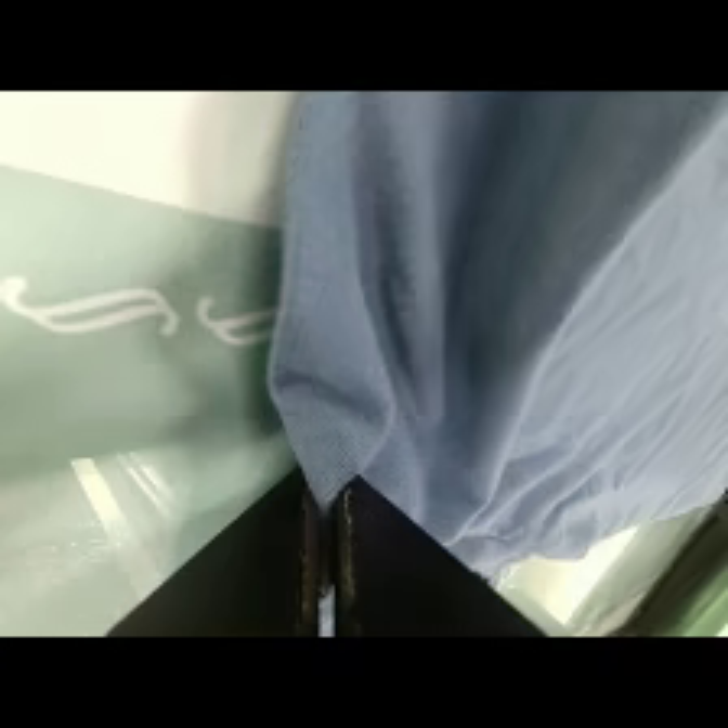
1. Work out how far the spot at pixel (352,121) is from the camera's viewpoint.
The spot at pixel (352,121) sits about 129 millimetres away.
2. Give the depth of the spot at pixel (326,147) relative to the camera.
Depth: 129 millimetres.
3. How far does the spot at pixel (326,147) sit from the spot at pixel (375,229)?
Somewhere around 23 millimetres.
4. How far off is the spot at pixel (375,229) from whoever took this picture?
Looks like 147 millimetres.
5. distance from camera to the spot at pixel (726,570)?
Roughly 755 millimetres.
